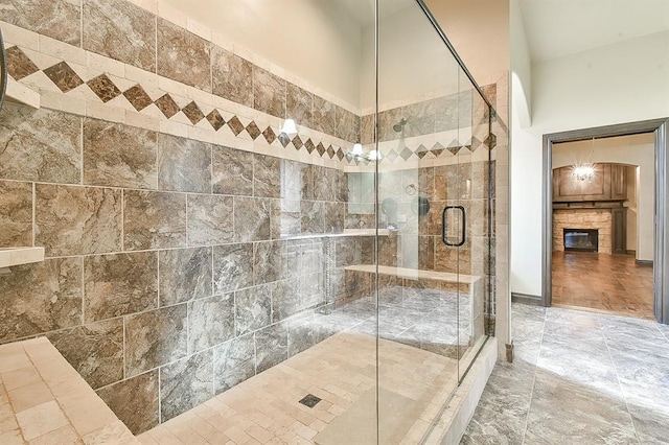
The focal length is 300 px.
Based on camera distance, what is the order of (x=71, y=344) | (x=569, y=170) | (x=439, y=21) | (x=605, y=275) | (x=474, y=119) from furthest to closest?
(x=569, y=170) → (x=605, y=275) → (x=439, y=21) → (x=474, y=119) → (x=71, y=344)

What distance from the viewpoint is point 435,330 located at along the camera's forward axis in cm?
215

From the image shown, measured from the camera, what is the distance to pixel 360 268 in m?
2.85

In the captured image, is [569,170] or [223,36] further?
[569,170]

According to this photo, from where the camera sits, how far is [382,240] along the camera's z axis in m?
2.32

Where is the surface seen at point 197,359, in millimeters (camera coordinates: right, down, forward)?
(-793, 793, 1743)

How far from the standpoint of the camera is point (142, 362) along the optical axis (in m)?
1.52

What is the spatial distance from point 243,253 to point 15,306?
1.07m

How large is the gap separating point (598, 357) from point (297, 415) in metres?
2.53

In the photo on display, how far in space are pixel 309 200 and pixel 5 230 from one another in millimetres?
1836

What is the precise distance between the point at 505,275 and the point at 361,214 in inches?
53.0

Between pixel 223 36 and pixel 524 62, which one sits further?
pixel 524 62

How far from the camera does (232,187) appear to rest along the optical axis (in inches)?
77.5

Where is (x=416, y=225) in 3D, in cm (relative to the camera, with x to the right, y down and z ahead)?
(66, 2, 245)

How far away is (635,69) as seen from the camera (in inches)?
133

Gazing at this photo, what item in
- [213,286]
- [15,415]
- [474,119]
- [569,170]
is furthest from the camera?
[569,170]

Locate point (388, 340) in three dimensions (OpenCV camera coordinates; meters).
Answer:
(0.36, 0.78, 2.00)

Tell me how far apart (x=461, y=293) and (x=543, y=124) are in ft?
9.72

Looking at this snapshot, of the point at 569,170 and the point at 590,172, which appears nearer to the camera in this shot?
the point at 590,172

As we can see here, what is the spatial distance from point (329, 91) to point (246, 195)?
144cm

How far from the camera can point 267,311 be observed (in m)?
2.18

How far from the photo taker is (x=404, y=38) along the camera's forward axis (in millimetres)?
2186

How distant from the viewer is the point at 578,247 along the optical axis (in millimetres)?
9031
